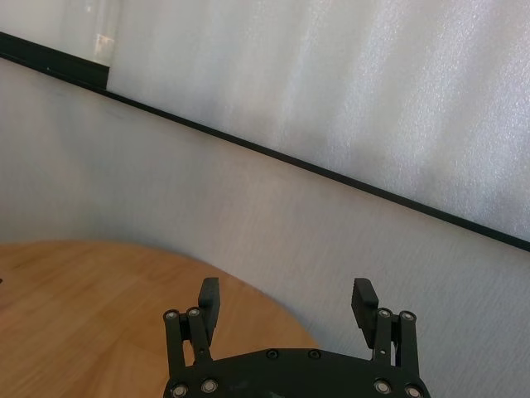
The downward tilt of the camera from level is 14 degrees.
